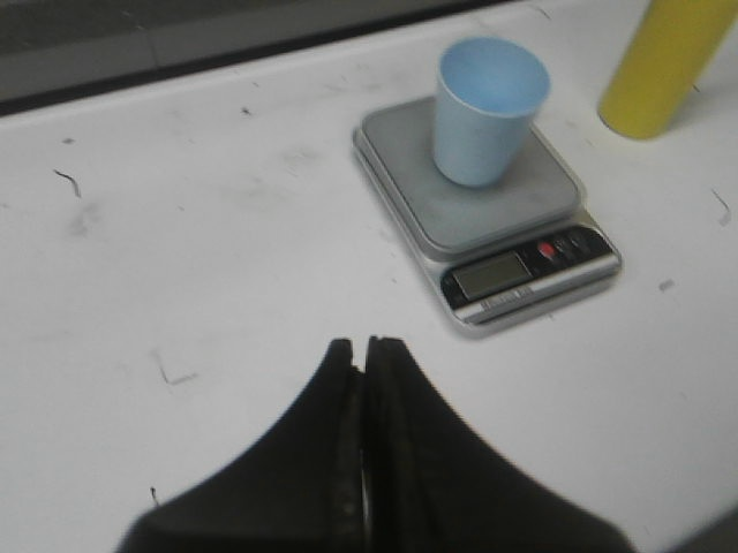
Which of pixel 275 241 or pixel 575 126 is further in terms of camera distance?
pixel 575 126

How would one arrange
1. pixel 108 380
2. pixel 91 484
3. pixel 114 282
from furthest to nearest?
pixel 114 282
pixel 108 380
pixel 91 484

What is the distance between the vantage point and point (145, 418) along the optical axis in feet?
1.15

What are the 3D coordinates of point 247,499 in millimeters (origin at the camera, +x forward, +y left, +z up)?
(63, 14, -28)

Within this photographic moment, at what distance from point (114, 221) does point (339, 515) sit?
41.7 centimetres

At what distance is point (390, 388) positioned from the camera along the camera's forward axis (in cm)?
9.6

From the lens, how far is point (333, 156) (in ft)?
1.60

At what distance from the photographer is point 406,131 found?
1.494 feet

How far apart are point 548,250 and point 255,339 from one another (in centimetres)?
22.3

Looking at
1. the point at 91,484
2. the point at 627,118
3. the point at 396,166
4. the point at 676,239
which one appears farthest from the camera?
the point at 627,118

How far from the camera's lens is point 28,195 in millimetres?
436

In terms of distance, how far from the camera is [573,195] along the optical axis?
43.7 cm

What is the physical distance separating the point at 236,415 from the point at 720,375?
13.12 inches

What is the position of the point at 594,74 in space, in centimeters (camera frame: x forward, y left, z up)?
(58.1, -22.9, 18.0)

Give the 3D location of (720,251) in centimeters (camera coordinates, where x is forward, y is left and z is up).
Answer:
(46.5, -28.5, -0.1)

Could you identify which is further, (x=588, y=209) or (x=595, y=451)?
(x=588, y=209)

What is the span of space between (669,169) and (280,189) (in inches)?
13.64

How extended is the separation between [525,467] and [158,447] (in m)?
0.22

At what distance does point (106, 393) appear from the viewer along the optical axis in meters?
0.36

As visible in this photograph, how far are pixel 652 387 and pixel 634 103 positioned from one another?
0.25 m

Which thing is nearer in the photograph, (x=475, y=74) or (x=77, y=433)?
(x=77, y=433)

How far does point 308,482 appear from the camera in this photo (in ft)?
0.22

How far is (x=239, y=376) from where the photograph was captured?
1.215ft
